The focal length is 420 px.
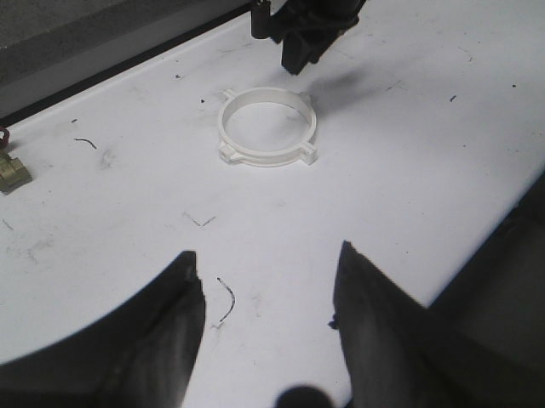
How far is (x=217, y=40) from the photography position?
637 millimetres

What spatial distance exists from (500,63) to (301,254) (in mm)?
433

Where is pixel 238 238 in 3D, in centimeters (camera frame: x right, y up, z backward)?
(-3.5, -5.4, -42.2)

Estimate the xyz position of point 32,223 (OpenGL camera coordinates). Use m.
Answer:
(-0.246, -0.039, -0.430)

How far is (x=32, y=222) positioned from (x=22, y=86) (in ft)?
0.598

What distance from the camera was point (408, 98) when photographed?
558 millimetres

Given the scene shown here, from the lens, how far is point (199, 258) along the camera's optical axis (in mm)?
408

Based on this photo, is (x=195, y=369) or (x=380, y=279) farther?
(x=195, y=369)

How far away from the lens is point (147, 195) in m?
0.454

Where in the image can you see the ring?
(266,128)

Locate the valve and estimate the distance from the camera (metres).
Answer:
(11,174), 0.445 metres

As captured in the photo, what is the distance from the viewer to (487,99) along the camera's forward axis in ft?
1.824

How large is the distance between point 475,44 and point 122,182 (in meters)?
0.544

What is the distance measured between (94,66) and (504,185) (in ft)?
1.727

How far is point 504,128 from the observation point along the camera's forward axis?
0.522 m

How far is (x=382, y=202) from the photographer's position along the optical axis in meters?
0.451

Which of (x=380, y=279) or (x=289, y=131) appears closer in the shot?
(x=380, y=279)

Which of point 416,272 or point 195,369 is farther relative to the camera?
point 416,272

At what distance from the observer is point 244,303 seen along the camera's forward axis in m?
0.380
